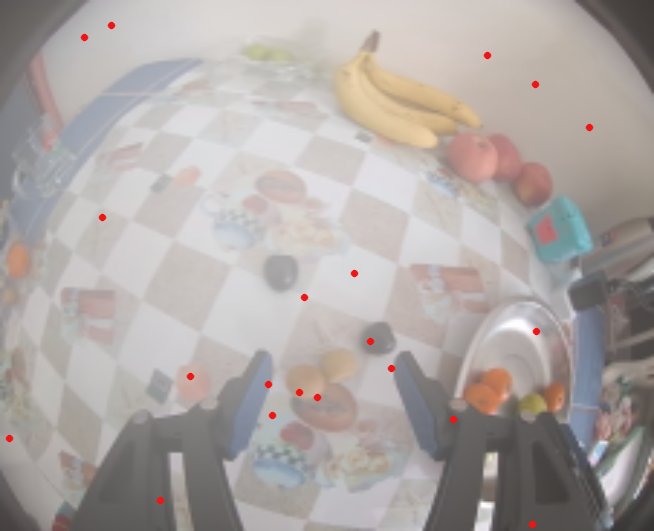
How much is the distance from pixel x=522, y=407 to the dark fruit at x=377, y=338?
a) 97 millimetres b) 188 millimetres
b
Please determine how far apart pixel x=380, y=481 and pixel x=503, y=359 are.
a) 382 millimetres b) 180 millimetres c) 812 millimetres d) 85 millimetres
b
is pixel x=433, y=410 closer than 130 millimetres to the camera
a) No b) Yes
b
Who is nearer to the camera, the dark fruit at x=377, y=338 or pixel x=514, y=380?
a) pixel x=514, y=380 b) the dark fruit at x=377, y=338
b
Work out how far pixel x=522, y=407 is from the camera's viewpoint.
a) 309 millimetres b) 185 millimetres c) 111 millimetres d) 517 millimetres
b
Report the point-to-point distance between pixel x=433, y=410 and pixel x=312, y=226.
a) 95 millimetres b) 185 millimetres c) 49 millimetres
b
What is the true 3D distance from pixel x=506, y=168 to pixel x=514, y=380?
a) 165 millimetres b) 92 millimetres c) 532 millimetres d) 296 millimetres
d
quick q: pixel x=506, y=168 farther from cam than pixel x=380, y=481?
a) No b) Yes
b
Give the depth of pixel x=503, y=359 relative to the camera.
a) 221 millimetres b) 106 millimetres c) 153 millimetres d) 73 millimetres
a
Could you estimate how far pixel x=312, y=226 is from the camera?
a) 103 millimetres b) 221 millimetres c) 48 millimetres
b
